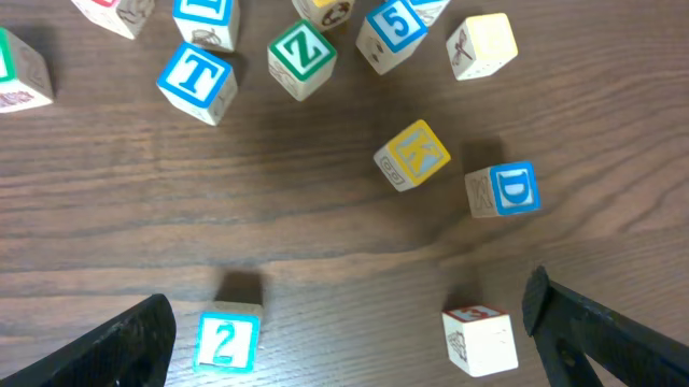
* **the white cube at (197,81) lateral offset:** 7.8 centimetres left.
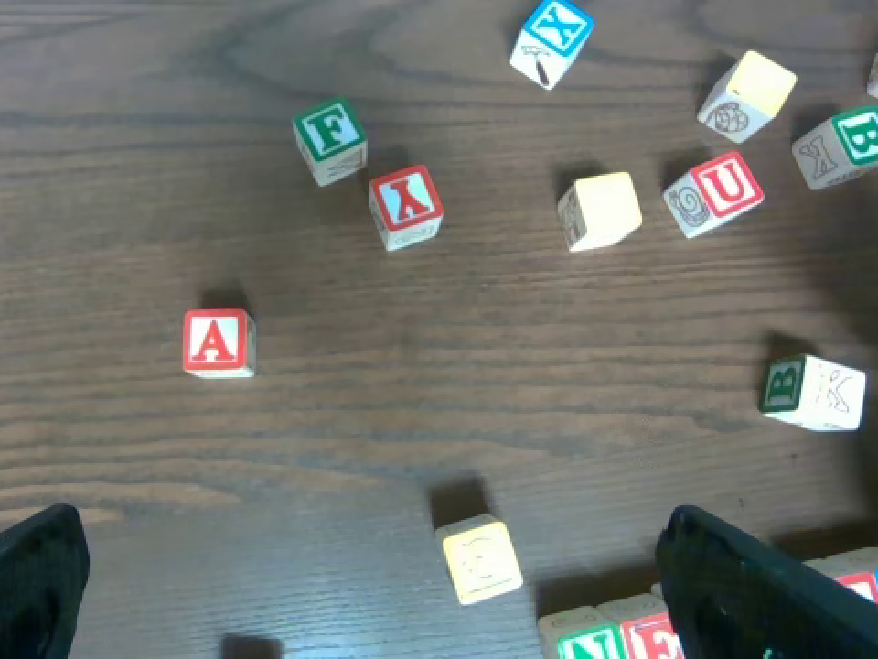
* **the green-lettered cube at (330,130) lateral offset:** 2.0 centimetres left.
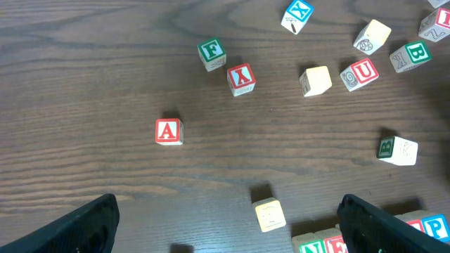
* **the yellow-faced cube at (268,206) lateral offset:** 5.0 centimetres right.
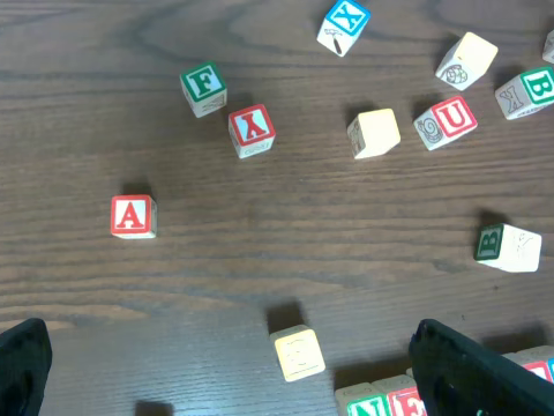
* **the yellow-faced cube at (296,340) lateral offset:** 5.0 centimetres right.
